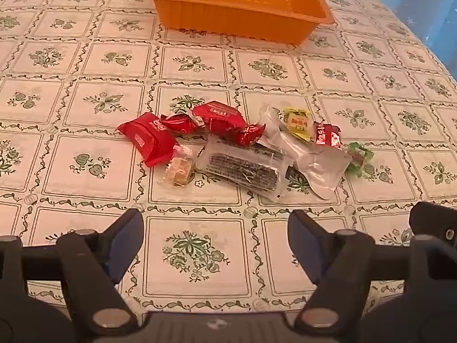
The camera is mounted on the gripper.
what is distance of the red packet @ <152, 139> to the camera
A rough figure will do. ~335 mm
Give an estimate of the overall length of the red packet @ <152, 139>. A rough figure will do. ~53 mm
The red packet @ <152, 139> — how wide is it in reality? A rough figure will do. ~35 mm
